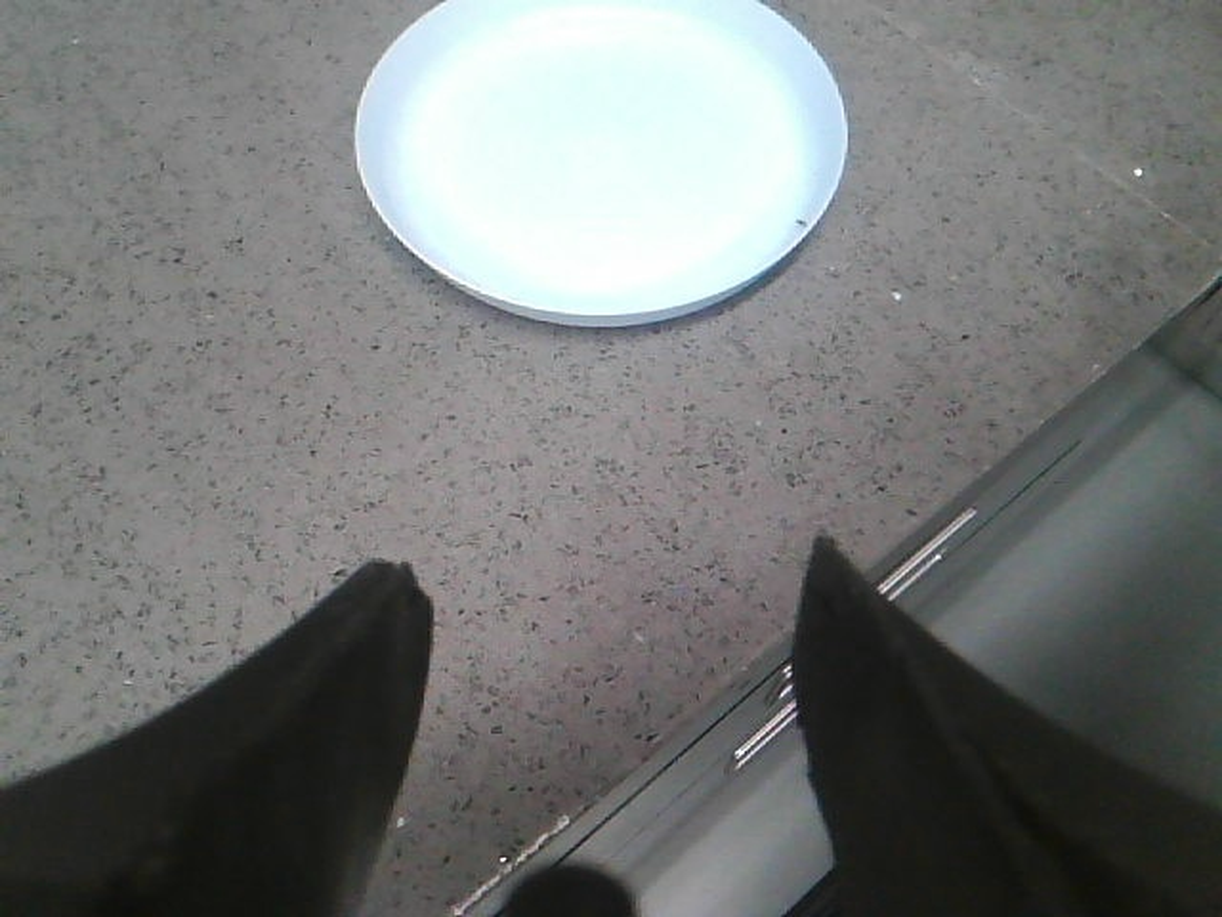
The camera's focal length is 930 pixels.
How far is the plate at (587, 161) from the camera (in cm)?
34.4
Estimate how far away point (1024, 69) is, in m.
0.398
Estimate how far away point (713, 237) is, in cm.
34.8
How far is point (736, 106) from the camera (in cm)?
38.2
